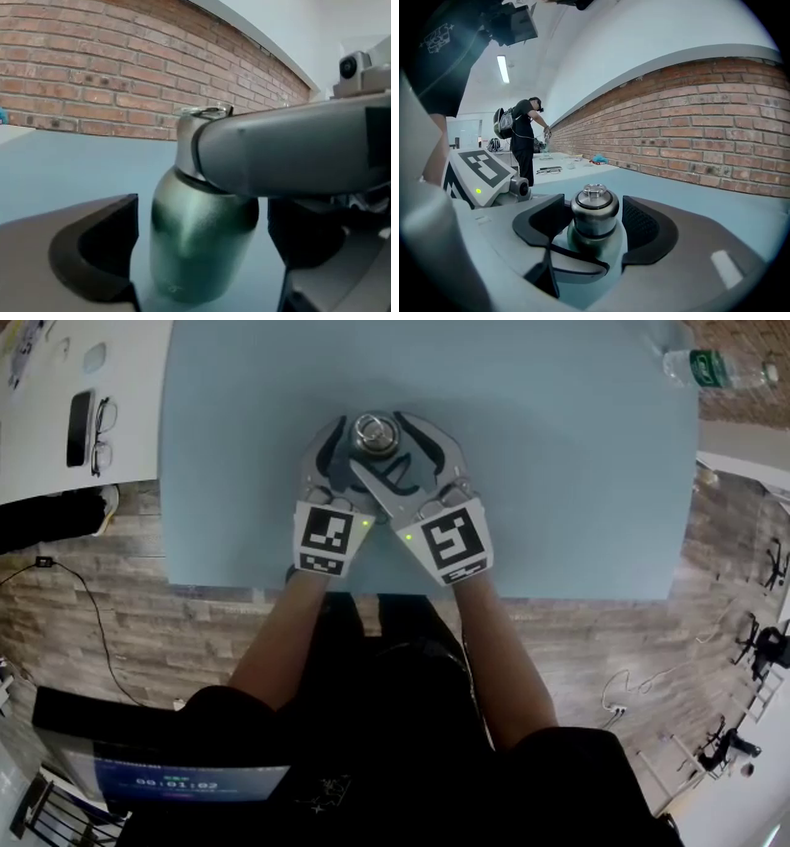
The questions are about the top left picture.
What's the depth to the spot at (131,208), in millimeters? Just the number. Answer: 103
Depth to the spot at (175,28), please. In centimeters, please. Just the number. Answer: 48.2
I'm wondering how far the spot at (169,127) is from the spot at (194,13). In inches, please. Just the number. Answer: 22.5
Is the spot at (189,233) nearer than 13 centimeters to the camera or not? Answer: yes
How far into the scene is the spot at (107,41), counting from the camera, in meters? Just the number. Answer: 0.392
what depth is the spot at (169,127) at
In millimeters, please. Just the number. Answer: 629
